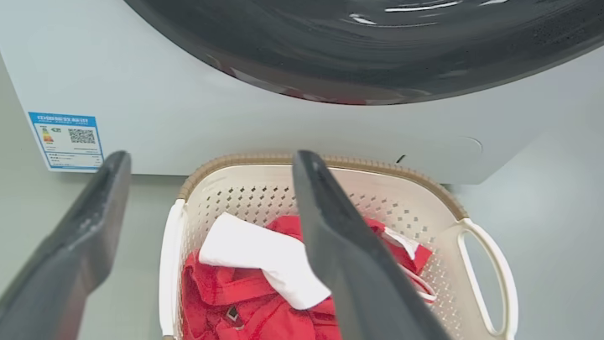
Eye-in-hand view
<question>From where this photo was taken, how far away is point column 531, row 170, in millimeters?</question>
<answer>About 827 mm.</answer>
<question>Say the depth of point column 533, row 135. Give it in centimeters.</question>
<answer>Maybe 56.7 cm.</answer>
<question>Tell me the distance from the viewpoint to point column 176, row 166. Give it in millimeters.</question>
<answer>That's 509 mm.</answer>
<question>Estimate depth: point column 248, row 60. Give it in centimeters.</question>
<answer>33.2 cm or so.</answer>
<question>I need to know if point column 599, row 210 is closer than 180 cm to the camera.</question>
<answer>Yes</answer>
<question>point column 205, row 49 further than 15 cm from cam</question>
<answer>Yes</answer>
